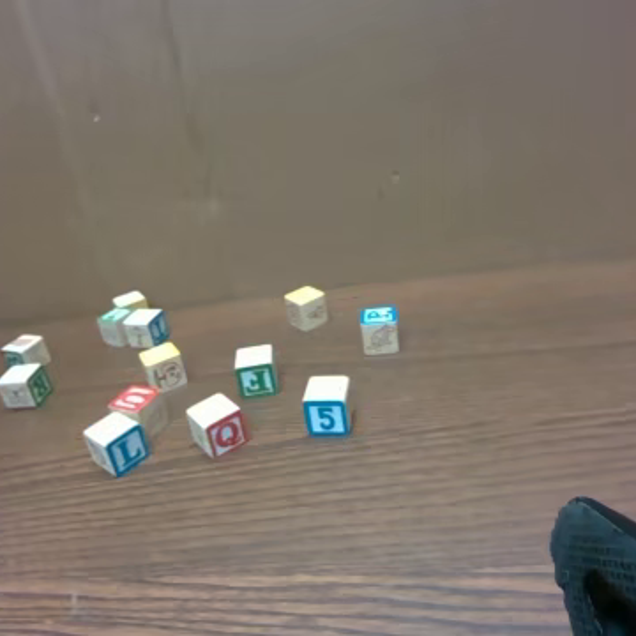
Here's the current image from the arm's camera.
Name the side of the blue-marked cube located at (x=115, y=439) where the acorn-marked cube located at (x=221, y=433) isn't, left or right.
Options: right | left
left
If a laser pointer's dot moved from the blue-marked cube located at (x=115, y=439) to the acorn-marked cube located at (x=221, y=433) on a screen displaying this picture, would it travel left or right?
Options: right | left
right
